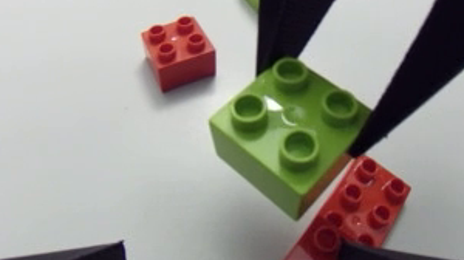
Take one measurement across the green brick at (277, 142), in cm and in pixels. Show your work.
Real size ≈ 3.4 cm
Opposite edges: (246, 179), (328, 82)
Size in the image = √((328 - 246)² + (179 - 82)²) = 127 px
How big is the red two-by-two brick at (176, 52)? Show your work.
Real size ≈ 3.2 cm
Opposite edges: (148, 62), (210, 41)
Size in the image = √((210 - 148)² + (62 - 41)²) = 65 px
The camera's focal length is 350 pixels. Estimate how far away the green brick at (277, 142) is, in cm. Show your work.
Depth = focal length · real size / size in the image = 350 · 3.4 / 127 = 9.4 cm
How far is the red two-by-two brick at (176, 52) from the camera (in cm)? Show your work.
Depth = focal length · real size / size in the image = 350 · 3.2 / 65 = 17.2 cm
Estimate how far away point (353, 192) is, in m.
0.142
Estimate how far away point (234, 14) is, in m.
0.211
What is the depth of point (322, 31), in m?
0.206
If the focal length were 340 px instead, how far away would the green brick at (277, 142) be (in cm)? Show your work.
Depth = focal length · real size / size in the image = 340 · 3.4 / 127 = 9.1 cm
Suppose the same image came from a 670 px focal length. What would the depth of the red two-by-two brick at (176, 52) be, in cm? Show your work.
Depth = focal length · real size / size in the image = 670 · 3.2 / 65 = 33.0 cm
